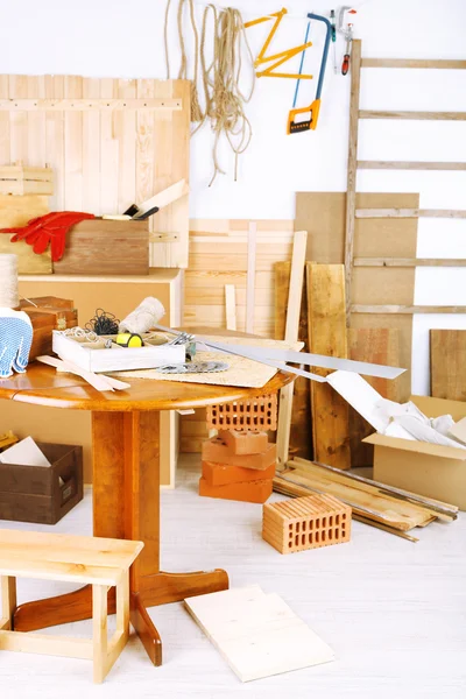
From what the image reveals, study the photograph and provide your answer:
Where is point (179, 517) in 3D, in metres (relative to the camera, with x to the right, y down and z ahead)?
(-0.25, 0.80, 3.72)

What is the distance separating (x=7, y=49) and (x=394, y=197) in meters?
2.28

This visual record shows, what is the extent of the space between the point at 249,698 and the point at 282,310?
2563 millimetres

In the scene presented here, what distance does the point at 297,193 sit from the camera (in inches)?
176

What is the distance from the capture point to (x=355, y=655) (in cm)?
259

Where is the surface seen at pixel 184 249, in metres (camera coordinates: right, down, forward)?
(-0.27, -0.56, 4.41)

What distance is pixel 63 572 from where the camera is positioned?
233cm

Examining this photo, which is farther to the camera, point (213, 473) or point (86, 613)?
point (213, 473)

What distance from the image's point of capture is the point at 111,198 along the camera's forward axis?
14.3ft

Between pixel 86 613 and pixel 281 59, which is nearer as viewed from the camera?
pixel 86 613

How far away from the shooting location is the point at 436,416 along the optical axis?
441 cm

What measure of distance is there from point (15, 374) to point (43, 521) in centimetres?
144

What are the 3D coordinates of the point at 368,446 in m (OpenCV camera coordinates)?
(0.81, 0.58, 4.66)

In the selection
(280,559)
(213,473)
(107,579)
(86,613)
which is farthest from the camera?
(213,473)

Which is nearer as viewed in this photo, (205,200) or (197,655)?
(197,655)

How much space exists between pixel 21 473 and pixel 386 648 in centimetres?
181

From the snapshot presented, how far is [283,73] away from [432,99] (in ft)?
2.81

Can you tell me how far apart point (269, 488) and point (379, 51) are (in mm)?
2469

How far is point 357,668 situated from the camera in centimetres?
252

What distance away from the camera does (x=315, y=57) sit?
4.34 m

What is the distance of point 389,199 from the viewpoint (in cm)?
448

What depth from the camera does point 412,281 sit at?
457cm

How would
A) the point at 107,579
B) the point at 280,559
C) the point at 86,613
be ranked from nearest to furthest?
the point at 107,579 → the point at 86,613 → the point at 280,559
